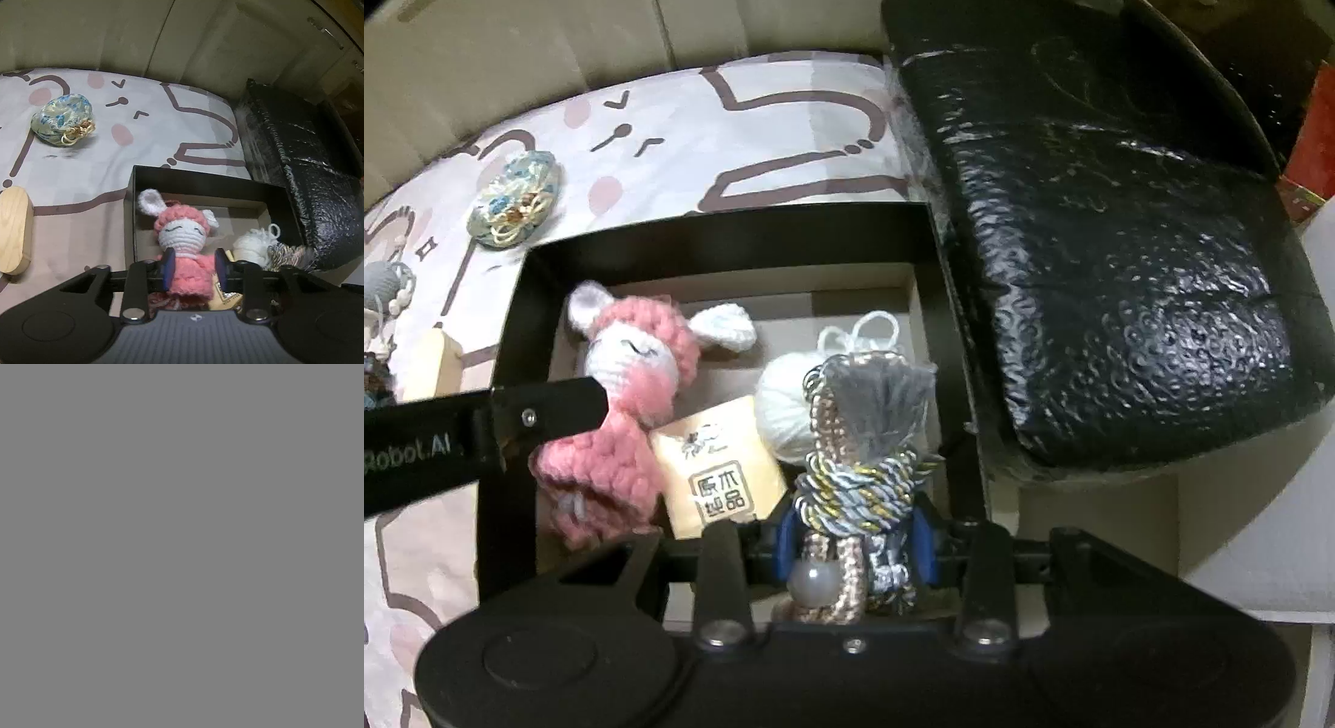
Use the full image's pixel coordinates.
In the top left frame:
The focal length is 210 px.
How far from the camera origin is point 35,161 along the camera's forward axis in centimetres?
22.2

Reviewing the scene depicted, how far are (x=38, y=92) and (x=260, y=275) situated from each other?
393mm

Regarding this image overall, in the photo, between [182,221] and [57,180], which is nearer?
[182,221]

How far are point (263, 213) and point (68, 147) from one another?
0.288 metres

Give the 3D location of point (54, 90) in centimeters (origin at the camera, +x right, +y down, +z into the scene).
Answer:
(-21.5, -15.9, 28.4)

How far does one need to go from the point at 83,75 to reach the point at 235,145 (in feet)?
1.015

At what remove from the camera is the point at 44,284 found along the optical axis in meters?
0.161

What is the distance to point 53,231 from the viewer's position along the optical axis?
0.192m

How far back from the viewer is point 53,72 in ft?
0.977

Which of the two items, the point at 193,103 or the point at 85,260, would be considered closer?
the point at 85,260

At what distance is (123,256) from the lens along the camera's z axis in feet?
0.673

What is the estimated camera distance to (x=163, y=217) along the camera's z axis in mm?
203

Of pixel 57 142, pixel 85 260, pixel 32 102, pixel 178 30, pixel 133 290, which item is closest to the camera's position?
pixel 133 290

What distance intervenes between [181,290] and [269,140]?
0.838ft

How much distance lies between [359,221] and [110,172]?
0.418 m

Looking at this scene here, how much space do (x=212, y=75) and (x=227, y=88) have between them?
0.165 ft

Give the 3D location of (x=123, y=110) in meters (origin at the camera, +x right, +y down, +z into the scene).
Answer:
(-0.093, -0.115, 0.313)

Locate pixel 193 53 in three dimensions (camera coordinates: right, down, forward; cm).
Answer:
(1.7, -23.7, 33.7)

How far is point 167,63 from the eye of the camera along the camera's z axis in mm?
351

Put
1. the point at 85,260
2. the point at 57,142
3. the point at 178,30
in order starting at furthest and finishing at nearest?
1. the point at 178,30
2. the point at 57,142
3. the point at 85,260

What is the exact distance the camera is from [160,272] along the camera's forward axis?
0.102 m

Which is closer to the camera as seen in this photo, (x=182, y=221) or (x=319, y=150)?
(x=182, y=221)

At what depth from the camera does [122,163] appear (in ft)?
0.864
